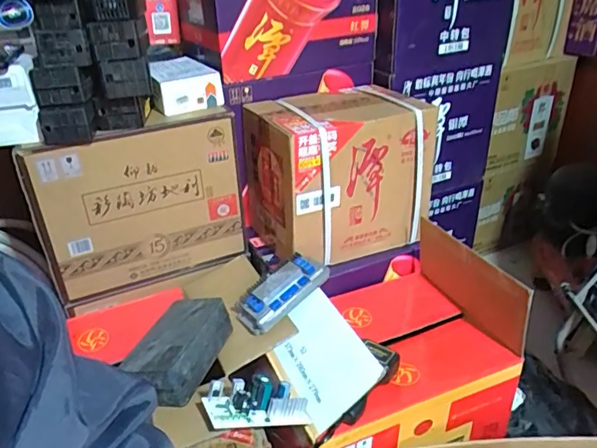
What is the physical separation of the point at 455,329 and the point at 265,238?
1.382 ft

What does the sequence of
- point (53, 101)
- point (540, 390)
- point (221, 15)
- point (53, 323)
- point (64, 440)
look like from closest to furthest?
point (64, 440) → point (53, 323) → point (53, 101) → point (221, 15) → point (540, 390)

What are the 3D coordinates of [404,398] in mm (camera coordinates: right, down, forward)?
(162, 269, 765)

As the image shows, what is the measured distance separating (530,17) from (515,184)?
47.1 cm

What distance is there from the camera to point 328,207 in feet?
2.996

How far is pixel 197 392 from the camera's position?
2.476 feet

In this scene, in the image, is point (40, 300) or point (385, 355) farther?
point (385, 355)

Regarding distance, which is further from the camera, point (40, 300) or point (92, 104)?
point (92, 104)

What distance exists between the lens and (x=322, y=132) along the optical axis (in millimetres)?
838

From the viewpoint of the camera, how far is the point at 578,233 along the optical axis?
1.236m

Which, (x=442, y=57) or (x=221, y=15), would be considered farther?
(x=442, y=57)

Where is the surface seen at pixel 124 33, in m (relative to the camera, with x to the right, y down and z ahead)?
(-0.273, -0.298, 0.759)

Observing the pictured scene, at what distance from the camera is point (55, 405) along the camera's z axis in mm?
258

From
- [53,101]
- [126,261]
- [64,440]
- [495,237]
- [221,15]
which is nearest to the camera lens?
[64,440]

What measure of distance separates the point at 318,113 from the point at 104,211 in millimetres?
424

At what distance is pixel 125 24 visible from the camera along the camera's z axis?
2.463 ft

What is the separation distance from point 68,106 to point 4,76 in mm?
98

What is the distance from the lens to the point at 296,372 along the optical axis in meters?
0.790

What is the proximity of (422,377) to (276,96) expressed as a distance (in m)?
0.588

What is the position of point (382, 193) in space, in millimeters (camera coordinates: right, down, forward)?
(165, -61, 973)

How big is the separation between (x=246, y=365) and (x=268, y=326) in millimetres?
74

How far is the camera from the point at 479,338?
878mm

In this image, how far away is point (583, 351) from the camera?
3.549ft
